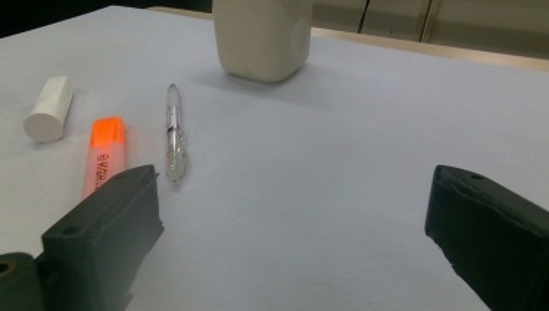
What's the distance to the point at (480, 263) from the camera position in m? Approx. 0.078 metres
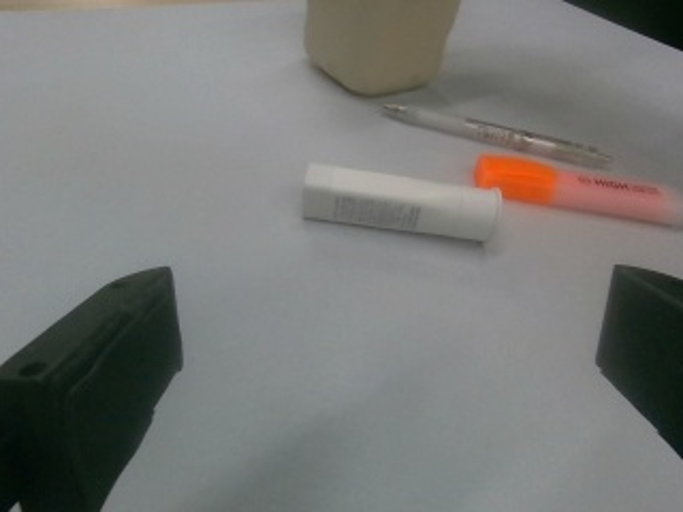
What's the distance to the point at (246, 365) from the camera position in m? Approx. 0.158 metres
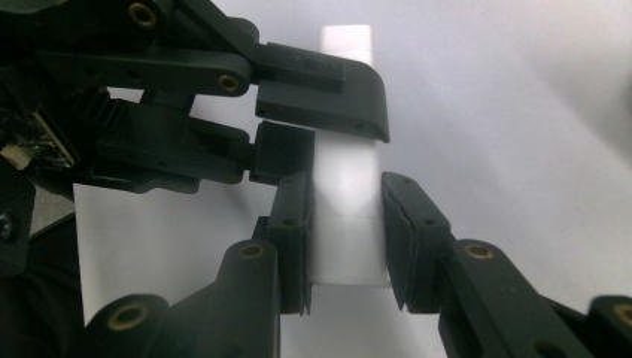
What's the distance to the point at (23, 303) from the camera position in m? Approx. 0.259 metres
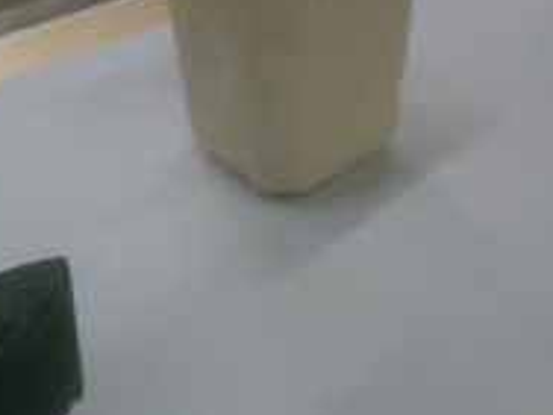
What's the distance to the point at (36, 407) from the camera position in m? Approx. 0.079 metres
